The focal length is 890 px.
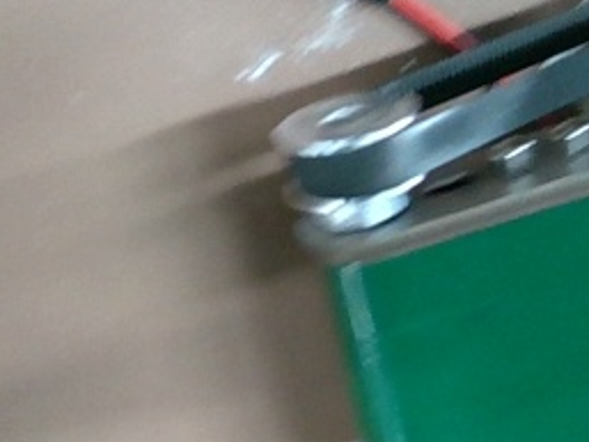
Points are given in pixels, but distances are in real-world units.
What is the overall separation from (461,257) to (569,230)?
0.077ft

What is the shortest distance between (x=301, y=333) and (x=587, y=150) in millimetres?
103

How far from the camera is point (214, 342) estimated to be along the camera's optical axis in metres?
0.260

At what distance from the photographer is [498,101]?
0.620 ft

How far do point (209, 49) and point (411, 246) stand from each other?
79 mm

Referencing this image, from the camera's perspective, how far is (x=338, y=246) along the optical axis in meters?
0.185

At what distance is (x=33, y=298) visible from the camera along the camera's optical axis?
23.8cm

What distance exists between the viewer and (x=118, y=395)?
0.257m

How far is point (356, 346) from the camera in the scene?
0.646 ft

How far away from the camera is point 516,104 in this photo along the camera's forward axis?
19.1cm

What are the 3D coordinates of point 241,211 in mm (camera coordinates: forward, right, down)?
(248, -15, -3)

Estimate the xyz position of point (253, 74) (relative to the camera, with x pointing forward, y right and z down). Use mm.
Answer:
(234, -11, -38)

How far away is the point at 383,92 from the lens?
0.644 feet

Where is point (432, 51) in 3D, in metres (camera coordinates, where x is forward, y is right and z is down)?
(0.246, 0.036, -0.045)

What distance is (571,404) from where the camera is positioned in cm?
21.4

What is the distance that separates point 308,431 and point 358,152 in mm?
132
